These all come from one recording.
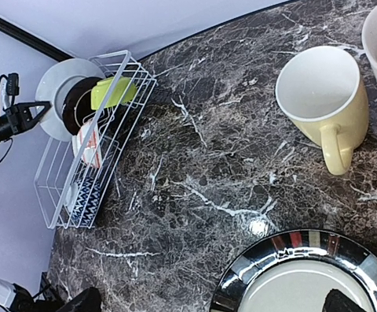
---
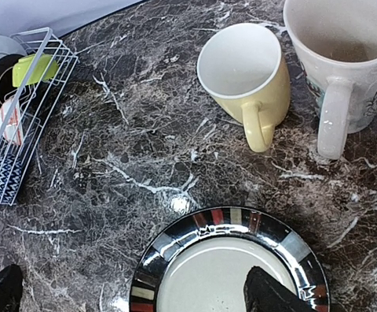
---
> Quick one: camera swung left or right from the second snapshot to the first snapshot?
Left.
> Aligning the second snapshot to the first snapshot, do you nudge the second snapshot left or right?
Right.
